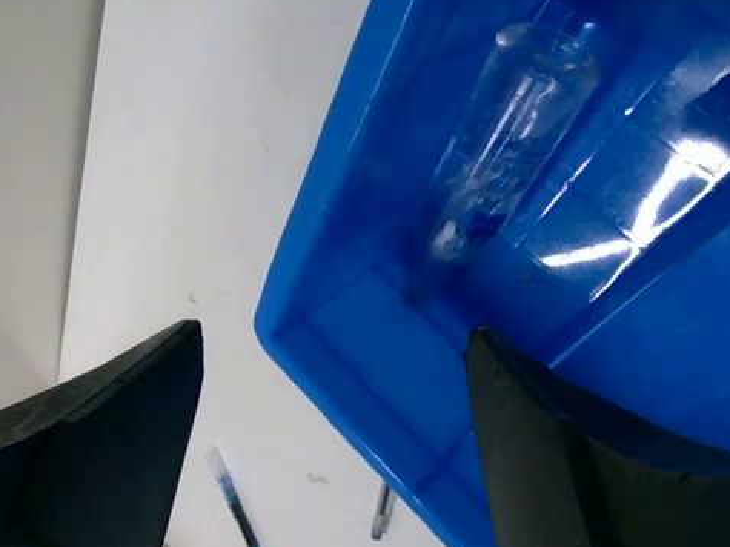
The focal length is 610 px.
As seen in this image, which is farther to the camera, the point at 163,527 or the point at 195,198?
the point at 195,198

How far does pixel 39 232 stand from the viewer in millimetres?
520

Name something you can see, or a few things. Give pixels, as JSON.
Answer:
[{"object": "clear marker", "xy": [511, 132]}]

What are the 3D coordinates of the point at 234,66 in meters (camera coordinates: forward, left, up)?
(0.305, 0.067, 0.106)

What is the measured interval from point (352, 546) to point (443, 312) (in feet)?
0.939

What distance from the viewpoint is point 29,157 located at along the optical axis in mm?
430

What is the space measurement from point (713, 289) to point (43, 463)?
198mm

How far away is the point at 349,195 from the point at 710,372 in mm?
141

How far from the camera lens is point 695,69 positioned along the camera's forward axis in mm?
169

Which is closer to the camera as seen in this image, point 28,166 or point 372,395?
point 372,395

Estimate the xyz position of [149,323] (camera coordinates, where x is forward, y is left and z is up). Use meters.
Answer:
(0.536, 0.192, -0.044)

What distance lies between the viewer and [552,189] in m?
0.217

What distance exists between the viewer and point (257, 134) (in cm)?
32.0

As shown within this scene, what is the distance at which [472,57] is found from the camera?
0.175 metres

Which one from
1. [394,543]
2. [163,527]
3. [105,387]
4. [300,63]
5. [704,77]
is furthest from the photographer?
[394,543]

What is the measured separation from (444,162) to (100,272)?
43.8 centimetres

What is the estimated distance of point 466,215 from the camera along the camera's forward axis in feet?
0.729

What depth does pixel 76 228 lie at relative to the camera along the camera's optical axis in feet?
1.835
